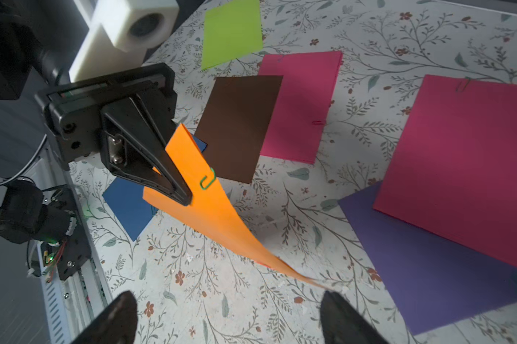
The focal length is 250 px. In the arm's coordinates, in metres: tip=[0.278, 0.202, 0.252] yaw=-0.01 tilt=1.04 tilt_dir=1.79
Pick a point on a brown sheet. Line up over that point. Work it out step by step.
Brown sheet: at (236, 118)
Spot straight below the gripper: (306, 317)
Error right in the picture ≈ -0.085 m
Error up in the picture ≈ 0.304 m
Picture right, in the arm's axes = (cos(yaw), sin(yaw)) = (cos(-0.01), sin(-0.01)) = (1.000, -0.010)
Picture up, in the arm's axes = (-sin(yaw), cos(yaw)) = (0.010, 1.000)
Move = error right × picture right + error up × picture up = -0.085 × (1.000, -0.010) + 0.304 × (0.010, 1.000) = (-0.082, 0.305) m
New position = tip + move = (0.278, 0.202) + (-0.082, 0.305) = (0.196, 0.507) m
Length of the move = √((-0.082)² + 0.305²) = 0.316 m
Lined up to begin with (within 0.02 m)? 0.316 ≥ 0.02, so no
